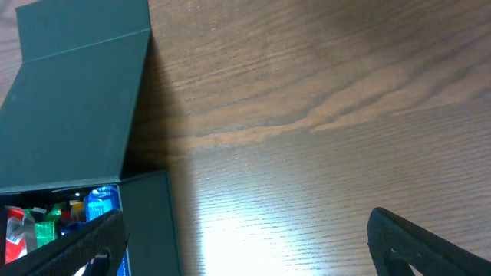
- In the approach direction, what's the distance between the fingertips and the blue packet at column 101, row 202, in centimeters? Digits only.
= 10.5
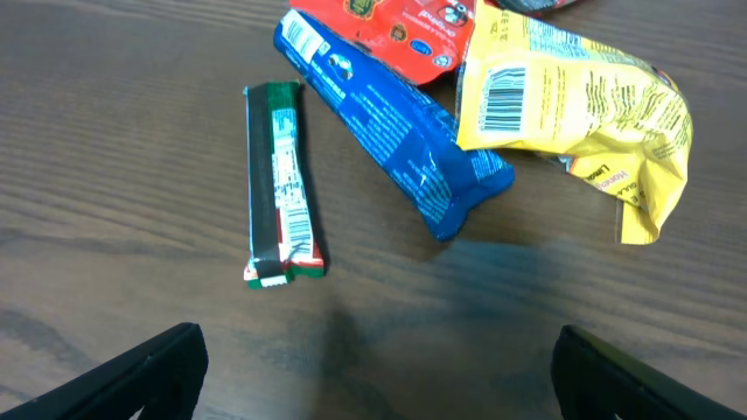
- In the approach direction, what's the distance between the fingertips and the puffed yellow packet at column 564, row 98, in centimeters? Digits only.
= 11.3
